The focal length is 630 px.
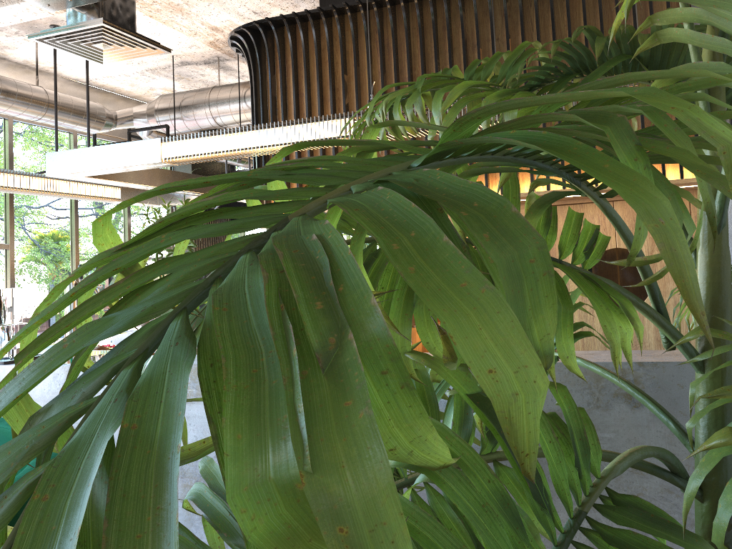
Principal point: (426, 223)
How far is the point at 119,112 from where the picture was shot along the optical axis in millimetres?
8309

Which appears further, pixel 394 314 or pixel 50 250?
pixel 50 250

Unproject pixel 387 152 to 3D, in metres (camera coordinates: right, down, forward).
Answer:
(-0.28, -0.50, 4.46)

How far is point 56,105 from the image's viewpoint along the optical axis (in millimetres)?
6880

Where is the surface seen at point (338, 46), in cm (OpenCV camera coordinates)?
(-65, -130, 468)

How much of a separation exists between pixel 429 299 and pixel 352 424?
78mm

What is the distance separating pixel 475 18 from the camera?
4.29 metres

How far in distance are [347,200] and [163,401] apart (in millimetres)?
185

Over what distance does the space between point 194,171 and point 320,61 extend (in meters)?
6.73

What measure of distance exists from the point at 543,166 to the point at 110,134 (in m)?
9.87

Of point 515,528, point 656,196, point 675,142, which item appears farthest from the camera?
point 515,528

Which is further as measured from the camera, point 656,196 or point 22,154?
point 22,154

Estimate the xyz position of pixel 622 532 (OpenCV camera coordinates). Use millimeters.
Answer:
(286, 450, 925)

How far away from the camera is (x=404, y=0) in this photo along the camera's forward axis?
4.43m

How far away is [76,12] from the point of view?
4.12m

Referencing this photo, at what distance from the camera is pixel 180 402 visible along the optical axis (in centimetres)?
31

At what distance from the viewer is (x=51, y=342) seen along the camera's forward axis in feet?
1.49

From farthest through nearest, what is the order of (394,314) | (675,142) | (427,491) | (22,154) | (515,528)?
(22,154), (427,491), (394,314), (515,528), (675,142)

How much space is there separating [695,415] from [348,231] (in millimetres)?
671

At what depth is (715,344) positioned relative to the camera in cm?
138

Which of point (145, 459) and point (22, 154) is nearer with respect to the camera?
point (145, 459)

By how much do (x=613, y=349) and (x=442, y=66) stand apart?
11.9ft

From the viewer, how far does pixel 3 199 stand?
7825mm
